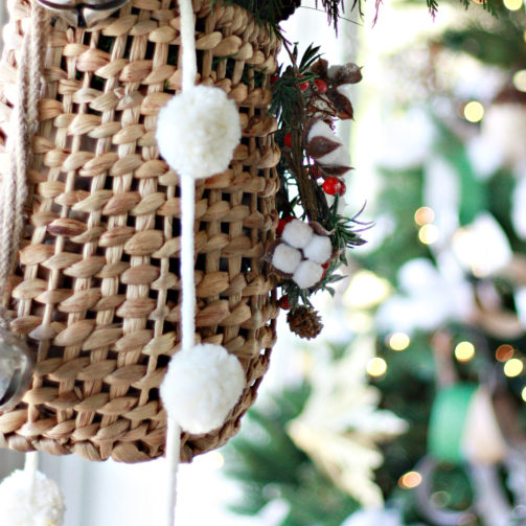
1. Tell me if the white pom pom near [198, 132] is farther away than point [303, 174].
No
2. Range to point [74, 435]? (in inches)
In this image, the depth of point [74, 435] is roughly 33.2 inches.
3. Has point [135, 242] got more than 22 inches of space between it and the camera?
Yes
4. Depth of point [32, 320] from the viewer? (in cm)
Measured from the camera, point [32, 320] is 83.6 centimetres away.
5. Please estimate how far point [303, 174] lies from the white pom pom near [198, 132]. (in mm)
The estimated distance from the white pom pom near [198, 132] to point [303, 174] is 185 millimetres.
